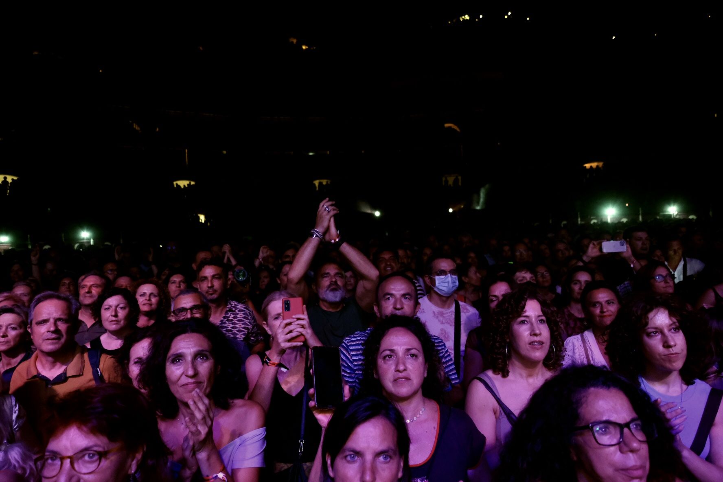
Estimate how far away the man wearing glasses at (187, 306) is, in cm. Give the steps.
Edge pixels: (171, 309), (209, 309)
True size ~ 31.1 cm
Size in the image = 209 - 171 = 38 px
Focal length ~ 480 px
Distance from the camera = focal length * true size / size in the image = 480 * 31.1 / 38 = 392.8 cm
